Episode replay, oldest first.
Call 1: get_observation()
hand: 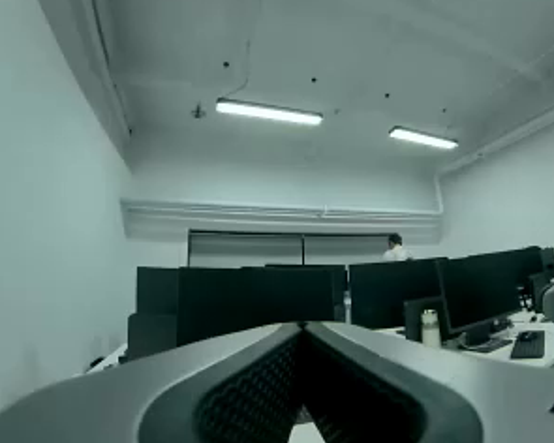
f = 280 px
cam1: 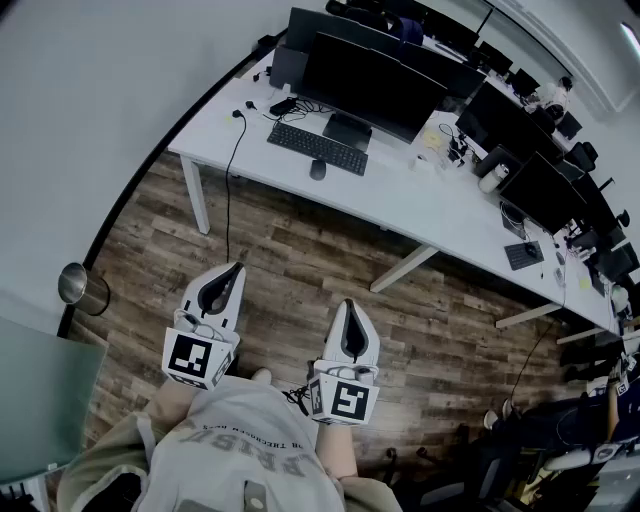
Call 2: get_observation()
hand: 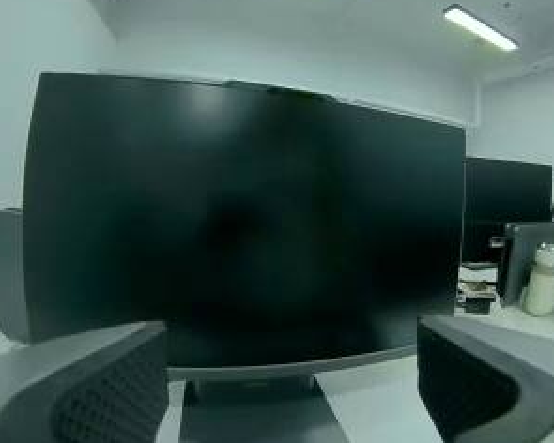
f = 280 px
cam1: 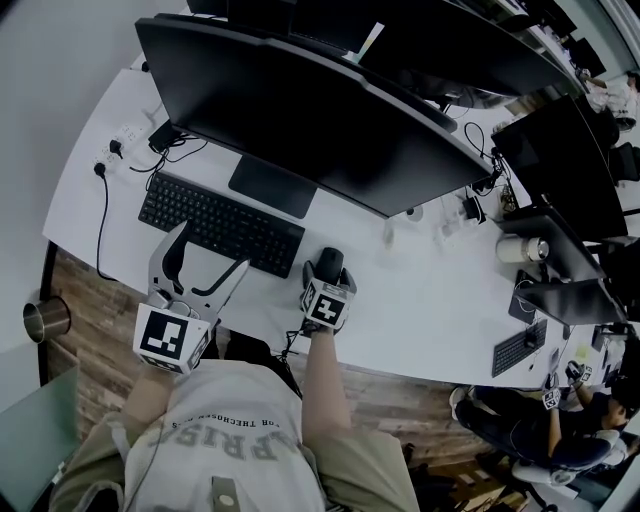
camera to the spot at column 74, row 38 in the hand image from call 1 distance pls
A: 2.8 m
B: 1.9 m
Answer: B
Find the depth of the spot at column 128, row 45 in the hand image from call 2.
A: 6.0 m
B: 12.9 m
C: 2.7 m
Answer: C
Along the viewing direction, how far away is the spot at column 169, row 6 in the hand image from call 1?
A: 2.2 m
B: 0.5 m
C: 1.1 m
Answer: A
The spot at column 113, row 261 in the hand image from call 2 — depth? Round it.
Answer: 0.3 m.
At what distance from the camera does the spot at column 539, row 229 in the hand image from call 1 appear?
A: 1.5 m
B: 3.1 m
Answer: B
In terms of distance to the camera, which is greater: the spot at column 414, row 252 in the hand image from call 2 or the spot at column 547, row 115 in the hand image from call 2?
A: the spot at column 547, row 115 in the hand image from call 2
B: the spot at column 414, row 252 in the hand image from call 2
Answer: A
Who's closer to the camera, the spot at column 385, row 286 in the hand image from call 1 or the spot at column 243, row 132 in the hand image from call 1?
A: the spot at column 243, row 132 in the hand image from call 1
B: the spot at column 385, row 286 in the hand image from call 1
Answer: B
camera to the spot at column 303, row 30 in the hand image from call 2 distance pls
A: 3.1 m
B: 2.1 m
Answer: A
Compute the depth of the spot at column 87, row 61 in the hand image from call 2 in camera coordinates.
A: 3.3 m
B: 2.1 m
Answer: B
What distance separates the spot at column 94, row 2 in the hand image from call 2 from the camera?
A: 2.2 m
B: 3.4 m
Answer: A
